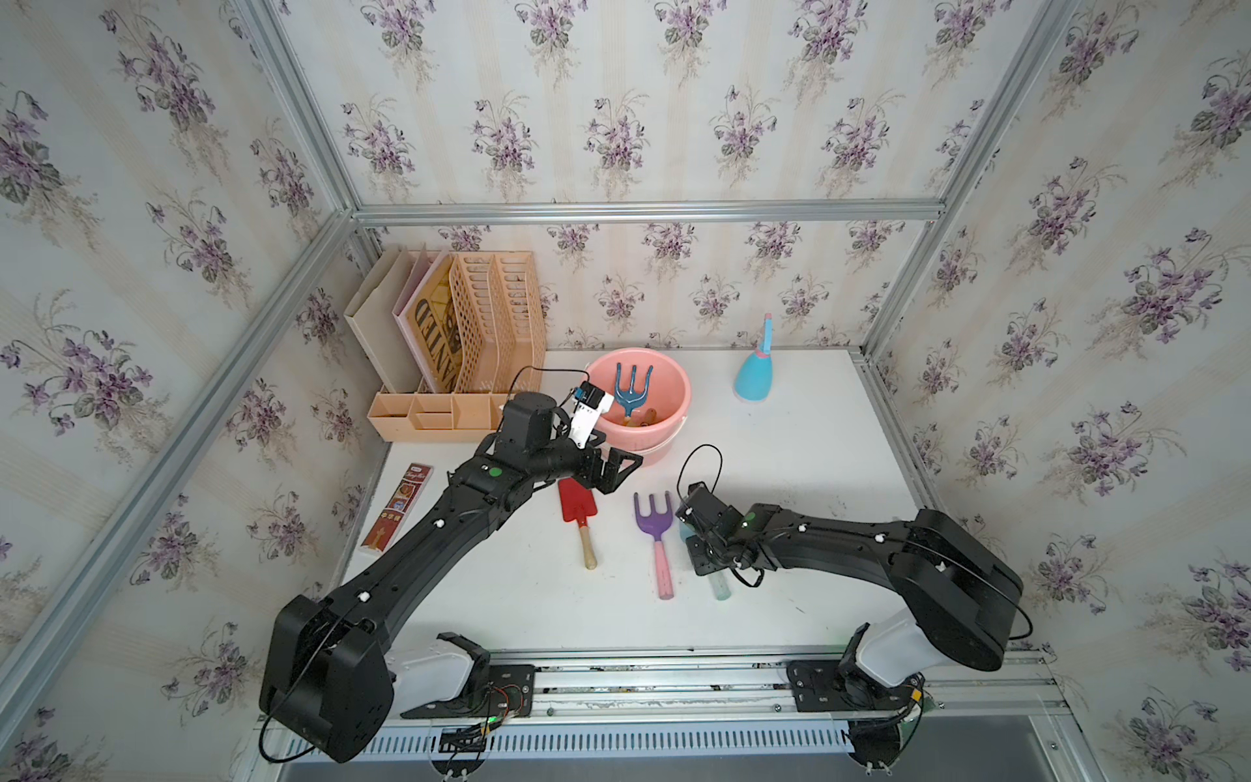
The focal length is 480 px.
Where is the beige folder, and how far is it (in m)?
(371, 315), 0.869 m
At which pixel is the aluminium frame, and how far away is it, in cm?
(909, 434), 112.8 cm
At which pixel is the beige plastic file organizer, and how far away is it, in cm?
(500, 295), 108.8 cm
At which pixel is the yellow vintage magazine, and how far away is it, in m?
(432, 323), 0.970 m
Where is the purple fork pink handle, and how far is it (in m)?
(655, 524), 0.914 m
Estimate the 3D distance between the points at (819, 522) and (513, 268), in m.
0.833
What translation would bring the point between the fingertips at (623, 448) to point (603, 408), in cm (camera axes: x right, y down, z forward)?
-2.9, -6.7, -7.7
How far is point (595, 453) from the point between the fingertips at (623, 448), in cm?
11.0
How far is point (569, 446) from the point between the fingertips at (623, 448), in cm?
12.1
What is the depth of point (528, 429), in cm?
59.8
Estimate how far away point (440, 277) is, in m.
0.985
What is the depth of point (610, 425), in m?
0.863
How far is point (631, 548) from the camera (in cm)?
89.5
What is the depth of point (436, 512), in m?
0.521
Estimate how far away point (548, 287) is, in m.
1.142
